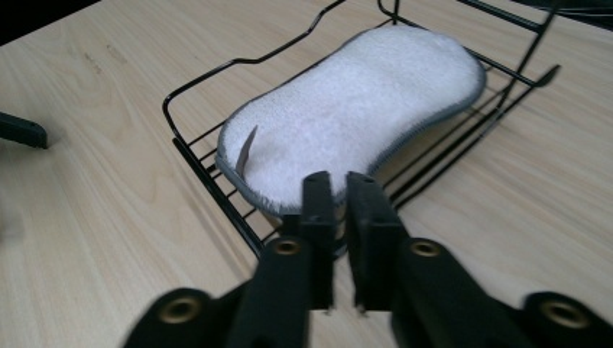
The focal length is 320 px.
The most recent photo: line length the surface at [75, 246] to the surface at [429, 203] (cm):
23.3
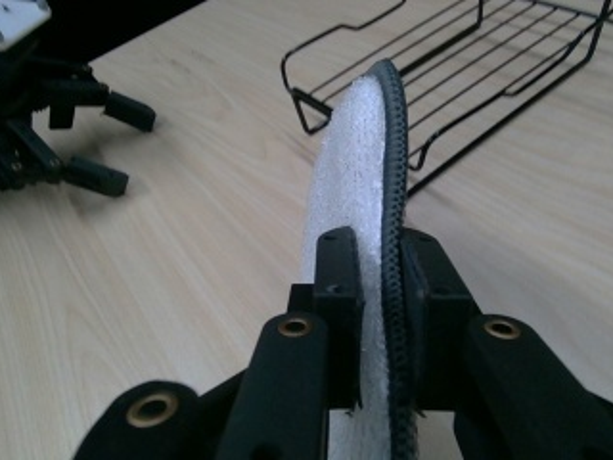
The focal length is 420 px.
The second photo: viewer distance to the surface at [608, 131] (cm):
25.2
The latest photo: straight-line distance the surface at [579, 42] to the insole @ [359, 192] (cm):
31.7
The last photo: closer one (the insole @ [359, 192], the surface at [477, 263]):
insole @ [359, 192]
